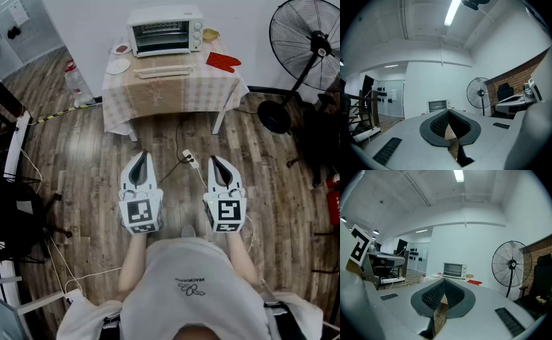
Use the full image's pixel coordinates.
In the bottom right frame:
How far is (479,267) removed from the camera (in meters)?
1.059

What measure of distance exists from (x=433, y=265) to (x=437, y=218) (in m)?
1.468

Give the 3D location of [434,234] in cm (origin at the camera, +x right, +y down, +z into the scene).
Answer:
(-35.5, -63.2, 153.4)

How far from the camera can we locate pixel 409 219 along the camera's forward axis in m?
2.112

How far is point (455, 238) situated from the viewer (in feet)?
4.313

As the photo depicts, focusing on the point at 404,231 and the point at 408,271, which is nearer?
the point at 404,231

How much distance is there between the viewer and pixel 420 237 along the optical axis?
3926 mm

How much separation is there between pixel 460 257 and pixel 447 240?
1.819 feet

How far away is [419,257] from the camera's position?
388.0cm

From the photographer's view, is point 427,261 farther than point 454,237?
Yes

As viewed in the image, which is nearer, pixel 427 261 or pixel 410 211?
pixel 427 261

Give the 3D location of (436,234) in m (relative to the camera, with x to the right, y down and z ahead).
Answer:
(-0.272, -0.594, 1.503)

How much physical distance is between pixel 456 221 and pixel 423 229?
4.117ft

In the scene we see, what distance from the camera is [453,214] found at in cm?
139.7

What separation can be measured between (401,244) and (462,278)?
4.931 metres

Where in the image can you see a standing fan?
(512, 264)

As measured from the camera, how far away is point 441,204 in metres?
1.622

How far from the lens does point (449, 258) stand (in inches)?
50.94
